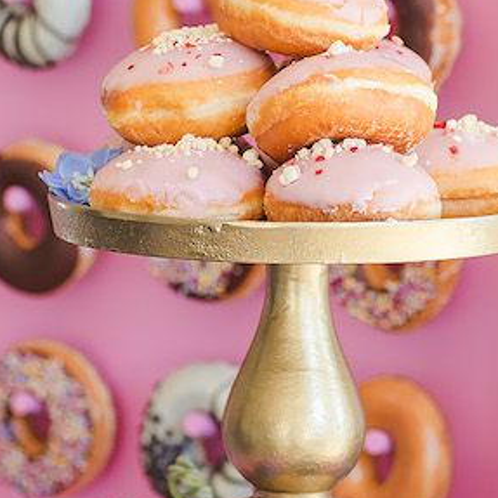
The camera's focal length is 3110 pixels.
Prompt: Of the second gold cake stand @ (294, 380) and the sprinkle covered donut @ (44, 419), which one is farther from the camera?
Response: sprinkle covered donut

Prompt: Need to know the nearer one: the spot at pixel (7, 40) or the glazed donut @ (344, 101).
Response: glazed donut @ (344, 101)

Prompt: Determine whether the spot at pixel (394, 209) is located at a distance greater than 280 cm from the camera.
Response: no

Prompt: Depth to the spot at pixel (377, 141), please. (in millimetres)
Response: 1415

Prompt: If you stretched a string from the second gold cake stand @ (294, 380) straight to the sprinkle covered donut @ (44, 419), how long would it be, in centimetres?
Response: 39.4

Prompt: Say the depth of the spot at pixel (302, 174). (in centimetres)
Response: 139.5

